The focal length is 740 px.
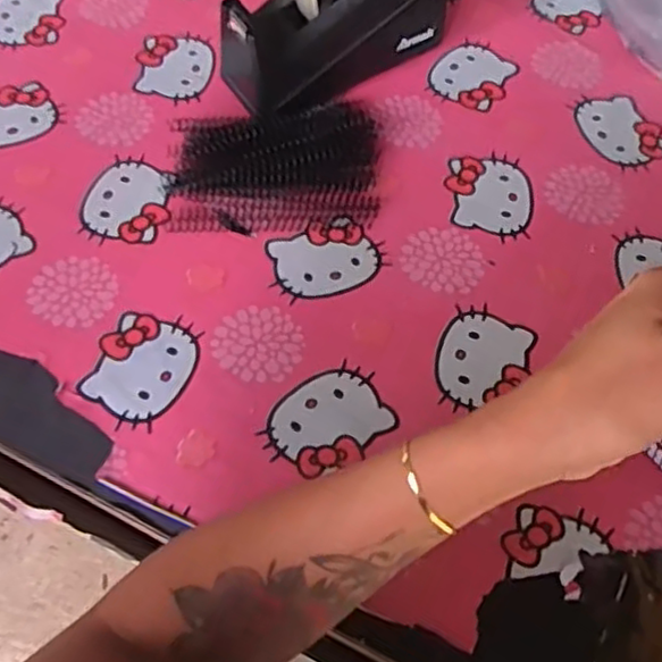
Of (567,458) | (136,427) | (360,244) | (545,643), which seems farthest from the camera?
(360,244)

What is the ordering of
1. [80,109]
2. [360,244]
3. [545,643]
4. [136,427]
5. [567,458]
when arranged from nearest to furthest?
[567,458] < [545,643] < [136,427] < [360,244] < [80,109]

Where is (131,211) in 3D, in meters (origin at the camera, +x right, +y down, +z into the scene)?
(-0.165, -0.099, 0.618)

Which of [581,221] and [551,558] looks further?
[581,221]

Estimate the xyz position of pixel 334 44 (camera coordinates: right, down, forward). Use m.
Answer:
(0.003, -0.248, 0.633)

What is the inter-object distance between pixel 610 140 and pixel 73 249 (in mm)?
475

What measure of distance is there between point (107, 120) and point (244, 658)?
1.621 ft

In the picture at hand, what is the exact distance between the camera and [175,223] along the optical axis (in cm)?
61.0

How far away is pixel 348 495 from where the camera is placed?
324 millimetres

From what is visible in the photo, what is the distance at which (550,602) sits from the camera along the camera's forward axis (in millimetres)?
467

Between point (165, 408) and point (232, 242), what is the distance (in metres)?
0.148

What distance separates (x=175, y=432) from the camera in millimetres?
526

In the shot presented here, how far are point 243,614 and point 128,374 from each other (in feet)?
0.835

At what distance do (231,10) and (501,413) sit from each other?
45.2 cm

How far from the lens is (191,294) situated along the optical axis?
1.888 feet

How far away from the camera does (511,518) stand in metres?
0.489

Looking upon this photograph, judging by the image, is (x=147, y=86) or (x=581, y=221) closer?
(x=581, y=221)

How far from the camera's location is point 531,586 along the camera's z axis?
472 mm

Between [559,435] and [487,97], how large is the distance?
0.482 metres

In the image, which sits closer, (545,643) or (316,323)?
(545,643)

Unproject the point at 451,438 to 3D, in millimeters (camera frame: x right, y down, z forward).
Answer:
(50, 45, 303)

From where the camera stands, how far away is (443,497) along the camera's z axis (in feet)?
1.017

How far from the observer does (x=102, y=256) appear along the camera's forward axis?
59.9 cm
